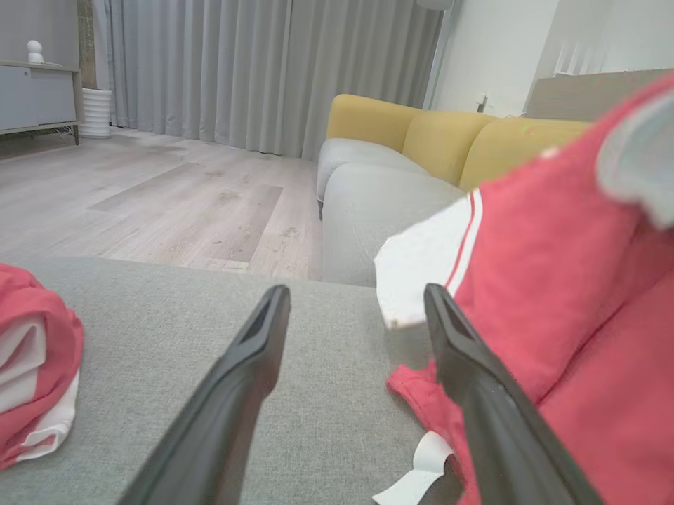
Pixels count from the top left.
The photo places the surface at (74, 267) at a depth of 15.1 inches.
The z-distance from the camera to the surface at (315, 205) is 82.7 inches.
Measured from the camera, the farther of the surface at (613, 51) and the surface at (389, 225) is the surface at (613, 51).
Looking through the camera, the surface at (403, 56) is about 131.2 inches away.
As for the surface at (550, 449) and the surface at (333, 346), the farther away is the surface at (333, 346).
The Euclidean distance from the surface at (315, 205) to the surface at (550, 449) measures 81.7 inches.
